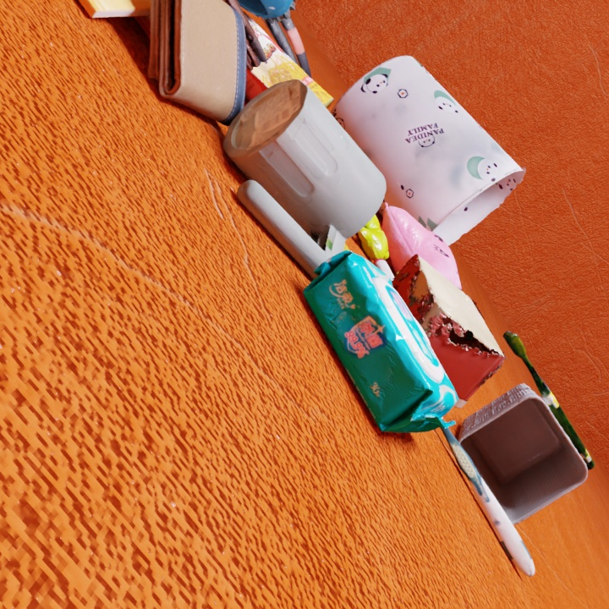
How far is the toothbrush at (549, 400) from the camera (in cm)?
74.2
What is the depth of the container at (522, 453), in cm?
72.3
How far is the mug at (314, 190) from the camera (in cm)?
58.4
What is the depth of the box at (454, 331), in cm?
71.6
